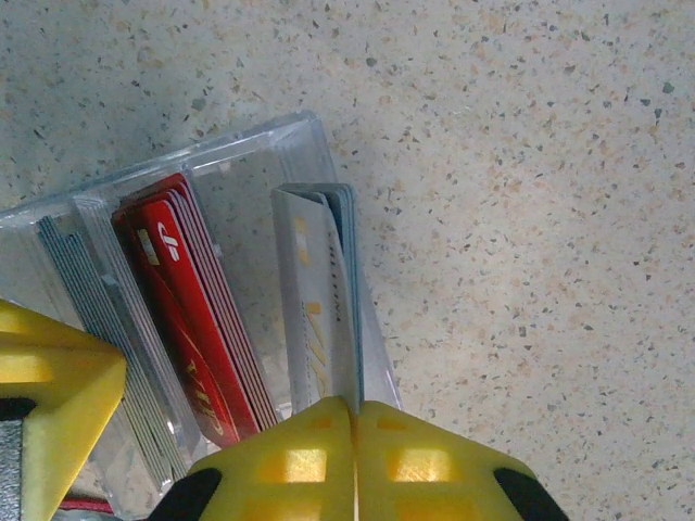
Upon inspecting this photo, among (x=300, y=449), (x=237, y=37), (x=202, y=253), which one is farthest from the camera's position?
(x=237, y=37)

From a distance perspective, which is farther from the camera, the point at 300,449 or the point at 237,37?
the point at 237,37

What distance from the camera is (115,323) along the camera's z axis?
0.118 m

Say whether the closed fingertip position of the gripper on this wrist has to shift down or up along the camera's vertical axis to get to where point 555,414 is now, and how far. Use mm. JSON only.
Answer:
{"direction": "down", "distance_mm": 32}

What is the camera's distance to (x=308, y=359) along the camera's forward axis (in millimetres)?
110

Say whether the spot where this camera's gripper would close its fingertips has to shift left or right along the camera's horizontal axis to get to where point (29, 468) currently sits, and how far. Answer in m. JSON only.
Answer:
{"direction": "left", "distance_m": 0.063}

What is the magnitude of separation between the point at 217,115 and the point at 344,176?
0.165ft

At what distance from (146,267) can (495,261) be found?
0.413 ft

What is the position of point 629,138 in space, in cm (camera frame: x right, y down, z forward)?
(10.6, -4.8, 16.0)

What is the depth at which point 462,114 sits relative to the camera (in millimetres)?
155

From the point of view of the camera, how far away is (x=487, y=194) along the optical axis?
0.163 m

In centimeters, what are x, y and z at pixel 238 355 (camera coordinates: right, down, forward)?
(-2.9, 2.3, 10.9)

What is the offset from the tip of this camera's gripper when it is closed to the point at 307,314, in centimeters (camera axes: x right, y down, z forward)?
(-1.1, -2.3, 1.1)

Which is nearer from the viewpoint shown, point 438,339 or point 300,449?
point 300,449

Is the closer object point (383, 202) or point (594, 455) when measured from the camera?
point (383, 202)

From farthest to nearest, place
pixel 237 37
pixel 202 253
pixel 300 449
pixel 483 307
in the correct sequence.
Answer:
1. pixel 483 307
2. pixel 237 37
3. pixel 202 253
4. pixel 300 449

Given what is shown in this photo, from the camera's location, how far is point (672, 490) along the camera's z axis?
201mm

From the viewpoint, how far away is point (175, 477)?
12.8 cm

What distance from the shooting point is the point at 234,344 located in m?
0.109

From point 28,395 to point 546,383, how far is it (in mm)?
182

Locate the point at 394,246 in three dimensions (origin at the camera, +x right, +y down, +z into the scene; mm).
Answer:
(18, -7, 166)

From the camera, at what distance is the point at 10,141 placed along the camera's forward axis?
15.1cm

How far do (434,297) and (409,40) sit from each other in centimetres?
9.6

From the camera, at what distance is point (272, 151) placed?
15.5cm

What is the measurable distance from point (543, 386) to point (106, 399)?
16.6 centimetres

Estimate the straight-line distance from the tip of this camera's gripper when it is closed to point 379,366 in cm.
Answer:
8.7

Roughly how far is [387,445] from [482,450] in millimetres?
15
